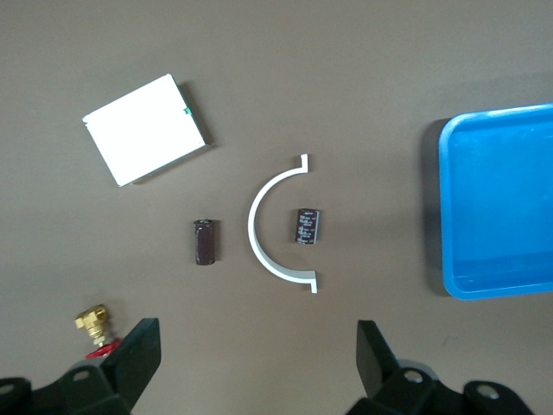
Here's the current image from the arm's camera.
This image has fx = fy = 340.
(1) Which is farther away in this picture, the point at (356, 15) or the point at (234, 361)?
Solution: the point at (234, 361)
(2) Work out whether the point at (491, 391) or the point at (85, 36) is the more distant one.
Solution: the point at (85, 36)
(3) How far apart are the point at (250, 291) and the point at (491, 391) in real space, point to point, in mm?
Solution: 437 millimeters
